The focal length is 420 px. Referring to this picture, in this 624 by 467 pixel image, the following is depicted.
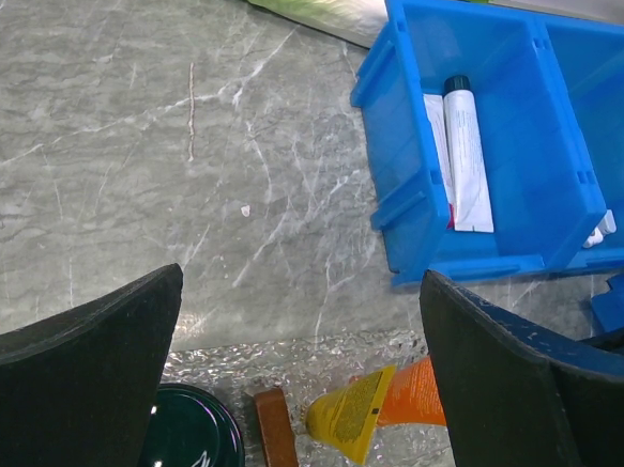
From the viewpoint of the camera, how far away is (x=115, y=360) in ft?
0.333

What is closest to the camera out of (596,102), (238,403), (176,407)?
(176,407)

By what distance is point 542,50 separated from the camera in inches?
14.86

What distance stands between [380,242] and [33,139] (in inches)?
12.34

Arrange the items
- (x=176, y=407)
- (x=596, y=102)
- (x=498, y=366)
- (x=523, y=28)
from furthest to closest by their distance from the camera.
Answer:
(x=596, y=102) > (x=523, y=28) > (x=176, y=407) > (x=498, y=366)

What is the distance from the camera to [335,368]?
355mm

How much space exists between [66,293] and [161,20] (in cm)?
27.3

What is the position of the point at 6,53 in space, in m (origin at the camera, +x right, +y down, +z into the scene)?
(-0.263, -0.155, 0.359)

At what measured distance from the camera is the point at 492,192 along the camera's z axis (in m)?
0.438

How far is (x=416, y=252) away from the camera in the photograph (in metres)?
0.330

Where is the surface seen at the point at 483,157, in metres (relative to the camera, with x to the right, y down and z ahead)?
(0.183, -0.081, 0.442)

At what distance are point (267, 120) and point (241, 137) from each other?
0.033 metres

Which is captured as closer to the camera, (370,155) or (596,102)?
(370,155)

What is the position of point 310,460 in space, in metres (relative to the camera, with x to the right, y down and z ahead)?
(-0.001, 0.178, 0.329)

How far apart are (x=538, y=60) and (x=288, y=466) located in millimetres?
390

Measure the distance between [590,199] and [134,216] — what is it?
37.6 centimetres

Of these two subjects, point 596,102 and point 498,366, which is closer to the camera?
point 498,366

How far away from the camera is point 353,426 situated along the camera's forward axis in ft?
0.670

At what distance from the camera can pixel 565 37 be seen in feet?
1.330

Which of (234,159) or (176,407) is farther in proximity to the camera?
(234,159)

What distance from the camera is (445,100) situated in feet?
1.490

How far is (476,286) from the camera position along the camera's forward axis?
0.417m

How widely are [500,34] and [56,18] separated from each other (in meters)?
0.417
